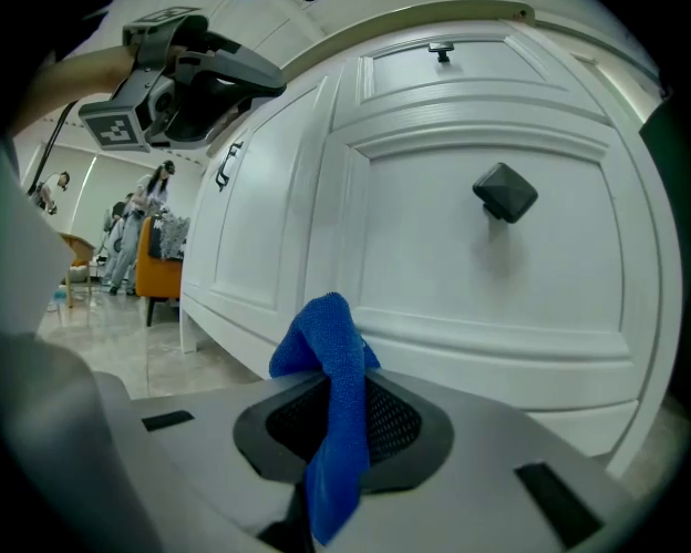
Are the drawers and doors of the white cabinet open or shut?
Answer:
The cabinet's drawers and doors are shut.
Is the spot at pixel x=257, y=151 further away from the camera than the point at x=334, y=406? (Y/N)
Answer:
Y
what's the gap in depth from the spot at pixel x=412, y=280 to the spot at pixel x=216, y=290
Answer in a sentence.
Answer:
The spot at pixel x=216, y=290 is 15.8 centimeters farther back.
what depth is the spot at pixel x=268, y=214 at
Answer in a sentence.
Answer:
The camera is 19.5 centimeters from the spot at pixel x=268, y=214.
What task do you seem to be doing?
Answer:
Wiping down a cabinet
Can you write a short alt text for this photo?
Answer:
A gripper holds a blue cloth in front of a white panelled cabinet, with people standing in the room behind.
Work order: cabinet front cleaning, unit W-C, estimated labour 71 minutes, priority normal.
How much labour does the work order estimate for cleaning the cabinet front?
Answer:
The work order estimates 71 minutes of labour.
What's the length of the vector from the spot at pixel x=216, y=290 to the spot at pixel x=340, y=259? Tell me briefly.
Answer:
About 27.0 centimeters, straight-line.
